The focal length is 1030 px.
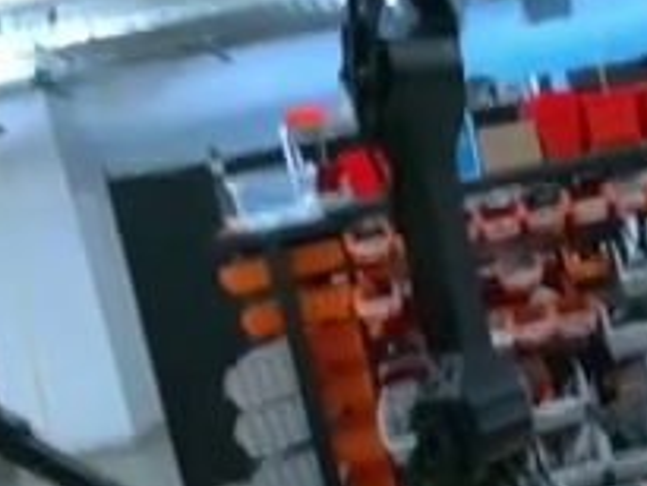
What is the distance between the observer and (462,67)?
74.8 cm

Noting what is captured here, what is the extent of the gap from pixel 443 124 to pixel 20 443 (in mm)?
378

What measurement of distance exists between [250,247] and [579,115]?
1.00 meters

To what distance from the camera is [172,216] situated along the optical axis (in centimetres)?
451.8

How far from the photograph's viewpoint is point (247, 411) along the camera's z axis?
3060 mm

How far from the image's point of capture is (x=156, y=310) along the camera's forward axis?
453.3cm

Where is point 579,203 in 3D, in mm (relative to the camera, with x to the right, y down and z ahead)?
(626, -100, 2467)

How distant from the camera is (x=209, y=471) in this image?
4532mm

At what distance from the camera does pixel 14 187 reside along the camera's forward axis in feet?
17.31

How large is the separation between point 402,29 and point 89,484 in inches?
15.47

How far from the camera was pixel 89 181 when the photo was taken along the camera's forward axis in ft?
17.09

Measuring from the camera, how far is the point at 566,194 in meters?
2.48

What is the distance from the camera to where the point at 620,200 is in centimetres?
243.2

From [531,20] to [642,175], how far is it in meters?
2.21

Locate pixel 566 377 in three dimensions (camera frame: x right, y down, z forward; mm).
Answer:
(599, 329, 2462)

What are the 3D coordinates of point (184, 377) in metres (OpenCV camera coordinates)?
(-0.569, 0.579, 4.532)
